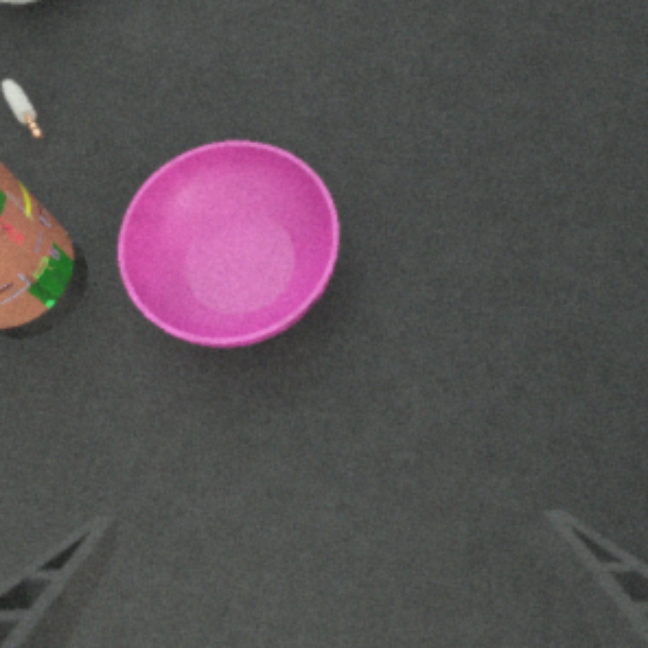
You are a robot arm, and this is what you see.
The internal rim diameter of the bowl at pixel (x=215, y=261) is 8.1 cm.
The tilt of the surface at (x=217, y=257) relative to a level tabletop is 0 degrees.
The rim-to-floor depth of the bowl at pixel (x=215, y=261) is 2.4 cm.
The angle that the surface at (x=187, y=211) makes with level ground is 38 degrees.
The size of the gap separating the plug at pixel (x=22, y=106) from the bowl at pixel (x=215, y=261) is 7.5 cm.
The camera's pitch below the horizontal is 71 degrees.
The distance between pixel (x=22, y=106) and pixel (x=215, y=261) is 12.2 cm.
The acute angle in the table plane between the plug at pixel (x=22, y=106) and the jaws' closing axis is 58 degrees.
